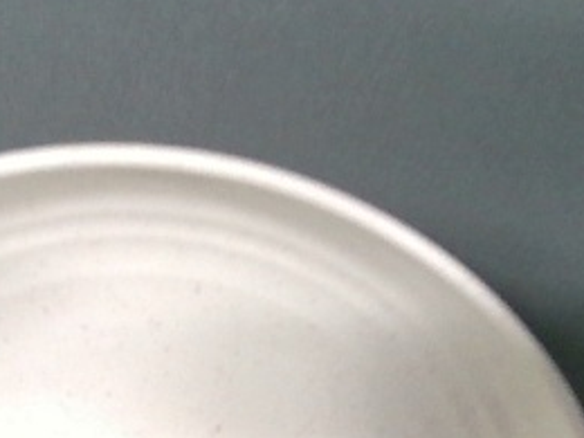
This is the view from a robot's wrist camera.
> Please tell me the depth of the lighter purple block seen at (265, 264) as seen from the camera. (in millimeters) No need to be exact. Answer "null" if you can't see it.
null
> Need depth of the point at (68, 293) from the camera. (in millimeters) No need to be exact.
177
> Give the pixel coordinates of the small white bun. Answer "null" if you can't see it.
null
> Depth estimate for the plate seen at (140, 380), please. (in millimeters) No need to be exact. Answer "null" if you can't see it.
181
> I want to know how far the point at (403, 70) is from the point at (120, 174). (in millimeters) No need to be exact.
59
